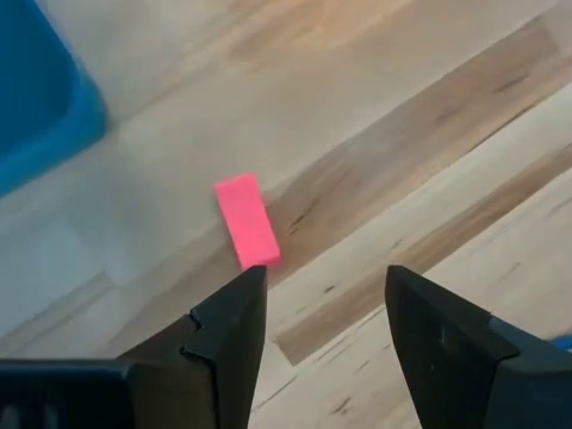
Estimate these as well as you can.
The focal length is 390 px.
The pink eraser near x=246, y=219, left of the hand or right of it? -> left
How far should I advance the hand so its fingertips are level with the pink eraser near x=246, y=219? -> approximately 0.089m
